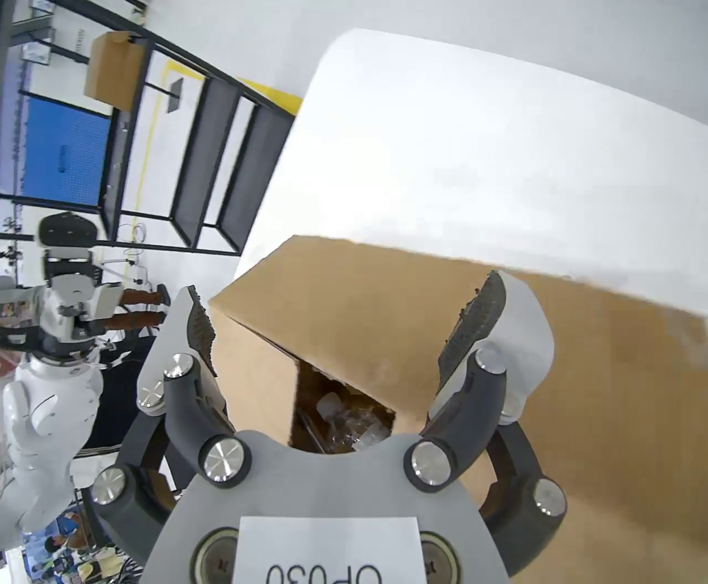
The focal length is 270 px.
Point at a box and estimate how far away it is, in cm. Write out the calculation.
Pixel: (116, 60)
Endpoints: (106, 103), (122, 31)
Size in pixels = sqrt((122 - 106)**2 + (103 - 31)**2) = 74 px
Real size ~ 22.7 cm
Distance from the camera = focal length * real size / size in pixels = 270 * 22.7 / 74 = 82.8 cm
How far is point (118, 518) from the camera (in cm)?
7.2
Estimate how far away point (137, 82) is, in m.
0.835
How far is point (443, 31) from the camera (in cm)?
80.6
